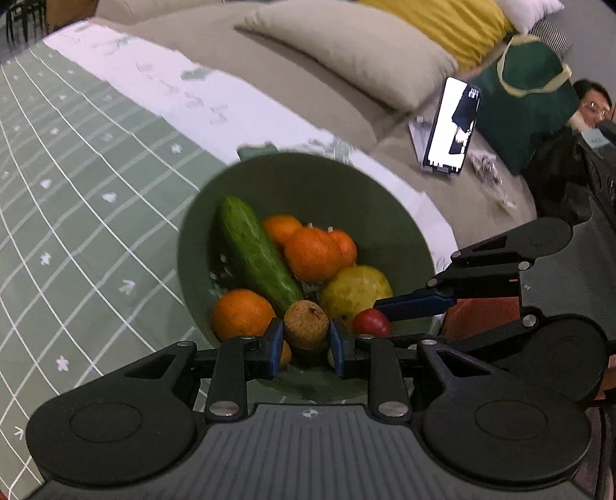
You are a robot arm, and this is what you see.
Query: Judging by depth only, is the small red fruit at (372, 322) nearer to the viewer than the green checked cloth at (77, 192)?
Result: Yes
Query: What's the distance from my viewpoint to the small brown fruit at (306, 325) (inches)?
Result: 5.9
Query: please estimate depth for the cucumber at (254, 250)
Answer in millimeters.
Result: 214
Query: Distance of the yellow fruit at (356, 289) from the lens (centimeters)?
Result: 21.5
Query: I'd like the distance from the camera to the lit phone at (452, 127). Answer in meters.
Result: 0.372
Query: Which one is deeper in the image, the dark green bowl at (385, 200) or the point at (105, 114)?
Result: point at (105, 114)
